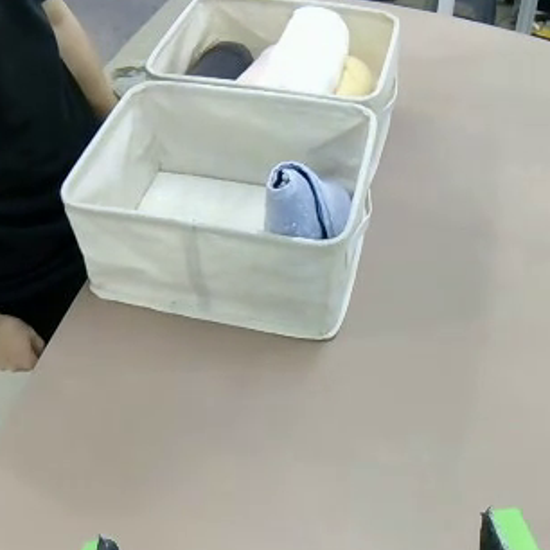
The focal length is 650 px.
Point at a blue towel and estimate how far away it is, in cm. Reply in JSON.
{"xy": [304, 200], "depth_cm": 54.7}
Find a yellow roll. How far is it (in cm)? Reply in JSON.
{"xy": [356, 78], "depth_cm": 82.3}
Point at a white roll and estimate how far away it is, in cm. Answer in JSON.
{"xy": [301, 51], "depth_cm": 72.7}
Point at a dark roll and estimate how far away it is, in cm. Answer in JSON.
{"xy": [221, 60], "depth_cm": 82.9}
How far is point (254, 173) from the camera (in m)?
0.777
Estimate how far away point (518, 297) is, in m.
0.681
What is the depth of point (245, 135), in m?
0.733
